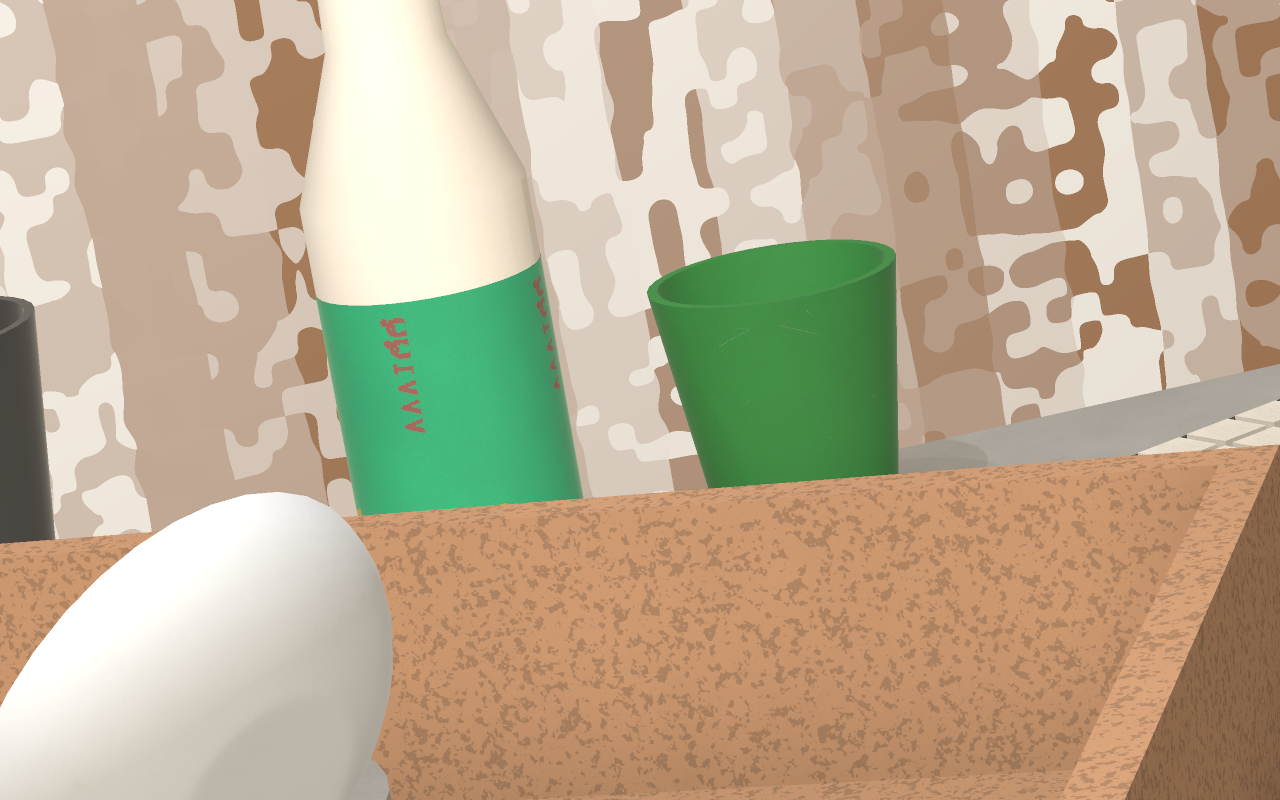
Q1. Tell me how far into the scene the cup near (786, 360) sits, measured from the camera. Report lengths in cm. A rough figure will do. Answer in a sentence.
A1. It's about 112 cm away.

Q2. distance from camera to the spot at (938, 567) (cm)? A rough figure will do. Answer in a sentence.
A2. It's roughly 94 cm from the lens.

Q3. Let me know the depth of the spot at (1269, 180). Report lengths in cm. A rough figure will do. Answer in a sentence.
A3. Its depth is about 155 cm.

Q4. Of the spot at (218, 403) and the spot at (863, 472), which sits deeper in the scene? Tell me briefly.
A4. The spot at (218, 403).

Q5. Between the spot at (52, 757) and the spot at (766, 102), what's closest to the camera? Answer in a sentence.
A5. That would be the spot at (52, 757).

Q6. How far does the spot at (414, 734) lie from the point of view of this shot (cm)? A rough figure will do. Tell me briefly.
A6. 99 cm.

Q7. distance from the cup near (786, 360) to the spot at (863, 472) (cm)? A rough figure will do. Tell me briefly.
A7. 4 cm

